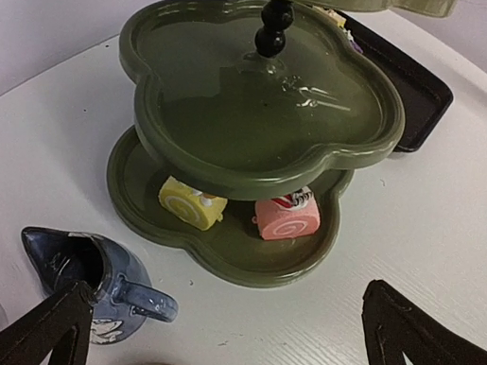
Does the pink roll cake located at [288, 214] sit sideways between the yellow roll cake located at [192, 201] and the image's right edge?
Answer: yes
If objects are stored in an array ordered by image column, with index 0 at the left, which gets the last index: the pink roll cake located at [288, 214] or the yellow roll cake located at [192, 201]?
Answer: the pink roll cake
